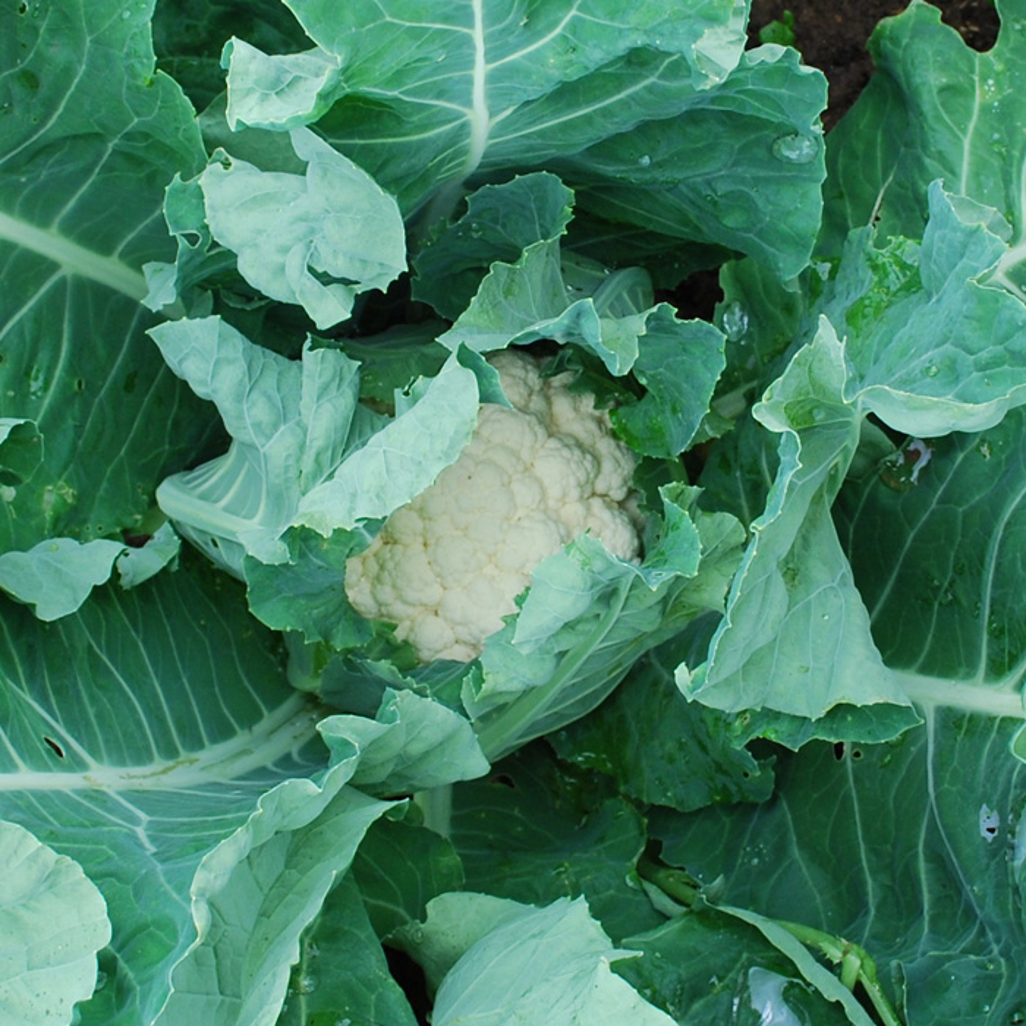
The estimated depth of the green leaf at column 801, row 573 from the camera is 87.9 cm.
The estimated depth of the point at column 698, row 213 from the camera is 96.0 cm.
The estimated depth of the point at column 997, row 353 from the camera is 82.9 cm.
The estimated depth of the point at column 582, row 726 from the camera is 105.7 cm.
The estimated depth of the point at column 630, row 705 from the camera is 103.7 cm.
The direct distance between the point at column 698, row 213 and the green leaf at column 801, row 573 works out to 19.2 cm.
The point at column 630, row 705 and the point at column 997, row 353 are 30.0 cm apart.
